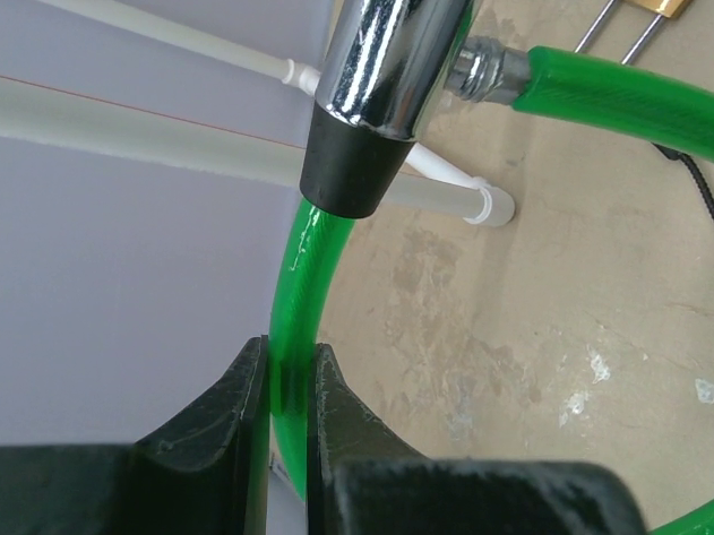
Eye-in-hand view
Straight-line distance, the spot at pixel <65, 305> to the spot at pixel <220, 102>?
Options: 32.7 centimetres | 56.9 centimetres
32.7 centimetres
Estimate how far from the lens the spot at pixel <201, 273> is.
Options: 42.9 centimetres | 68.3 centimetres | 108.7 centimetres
68.3 centimetres
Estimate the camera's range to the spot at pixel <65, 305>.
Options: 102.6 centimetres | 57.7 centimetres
57.7 centimetres
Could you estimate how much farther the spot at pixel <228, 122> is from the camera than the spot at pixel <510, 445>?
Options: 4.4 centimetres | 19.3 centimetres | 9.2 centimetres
19.3 centimetres
